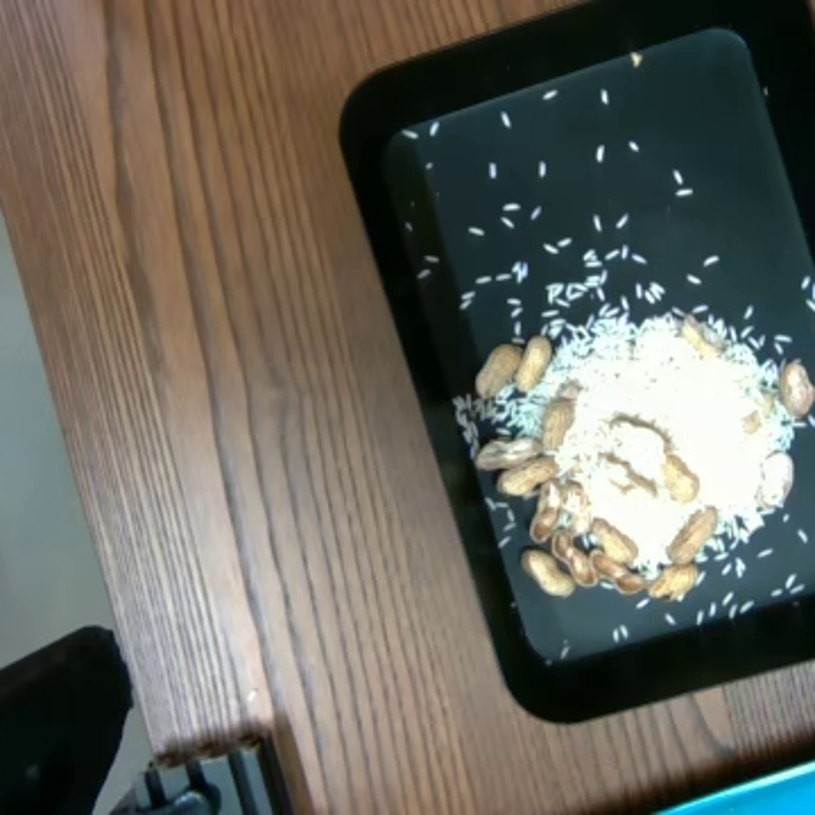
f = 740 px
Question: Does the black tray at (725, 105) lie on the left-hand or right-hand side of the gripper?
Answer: Right

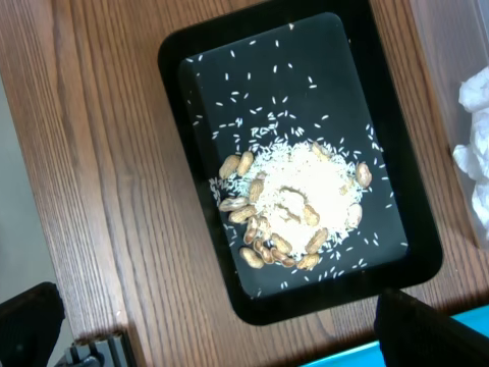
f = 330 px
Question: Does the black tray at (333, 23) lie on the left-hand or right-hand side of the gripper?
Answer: Right

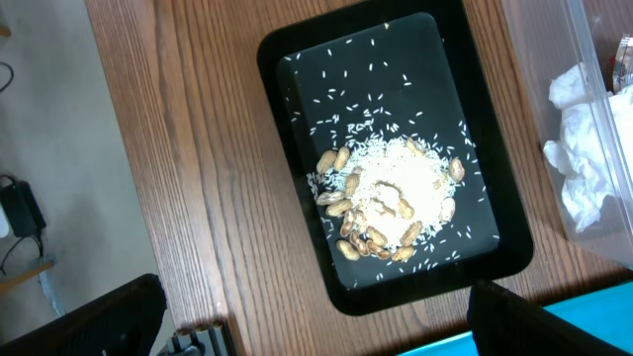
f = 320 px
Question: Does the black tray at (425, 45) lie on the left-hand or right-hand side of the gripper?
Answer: Right

